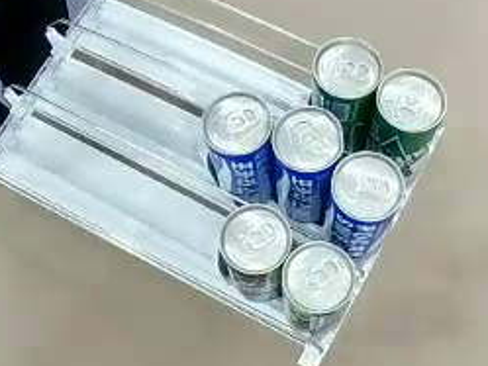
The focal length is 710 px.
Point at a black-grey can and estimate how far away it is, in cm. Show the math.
Location: (347, 67)
Opposite edges: (312, 94), (373, 94)
Size in the image = 373 - 312 = 61 px
Real size ~ 4.5 cm
Distance from the camera = focal length * real size / size in the image = 710 * 4.5 / 61 = 52.4 cm
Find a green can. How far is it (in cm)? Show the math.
Location: (408, 116)
Opposite edges: (377, 104), (436, 134)
Size in the image = sqrt((436 - 377)**2 + (134 - 104)**2) = 66 px
Real size ~ 4.8 cm
Distance from the camera = focal length * real size / size in the image = 710 * 4.8 / 66 = 51.6 cm
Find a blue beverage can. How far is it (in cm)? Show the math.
Location: (308, 141)
Opposite edges: (277, 167), (332, 167)
Size in the image = 332 - 277 = 55 px
Real size ~ 3.9 cm
Distance from the camera = focal length * real size / size in the image = 710 * 3.9 / 55 = 50.3 cm
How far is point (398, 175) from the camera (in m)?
0.485
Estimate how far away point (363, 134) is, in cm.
55.6
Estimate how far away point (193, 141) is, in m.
0.639
